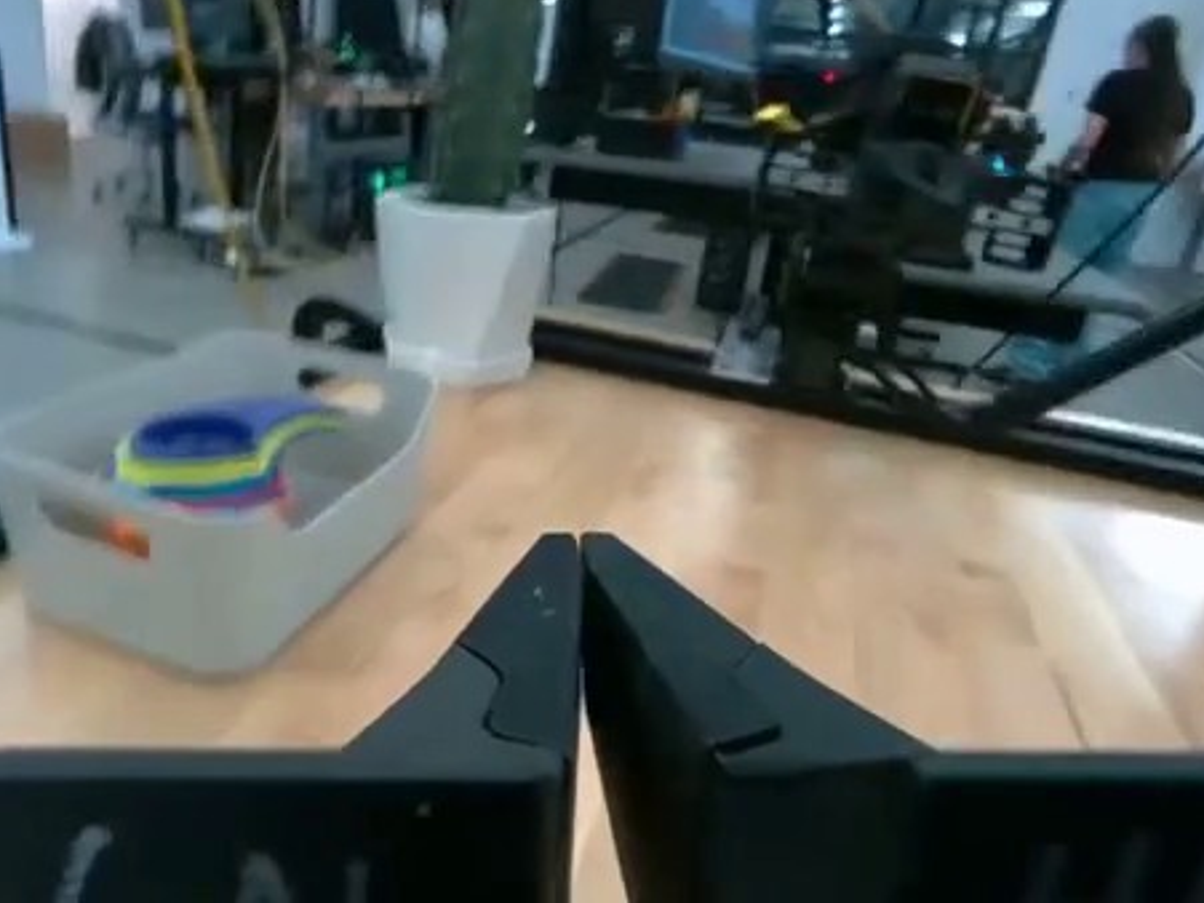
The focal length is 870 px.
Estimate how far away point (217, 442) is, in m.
0.38
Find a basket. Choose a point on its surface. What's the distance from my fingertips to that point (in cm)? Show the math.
Where the fingertips would meet: pixel (578, 582), depth ≈ 11.0 cm
Basket: pixel (198, 586), depth ≈ 32.7 cm
Forward = object depth − fingertip depth = 32.7 − 11.0 = 21.7 cm
Right of the fingertips ≈ -12.3 cm
Down from the fingertips ≈ 4.0 cm
Total distance = √(forward² + right² + down²) = √(21.7² + (-12.3)² + 4.0²) = 25.3 cm
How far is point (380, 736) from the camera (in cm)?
6.0
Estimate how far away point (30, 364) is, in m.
2.80
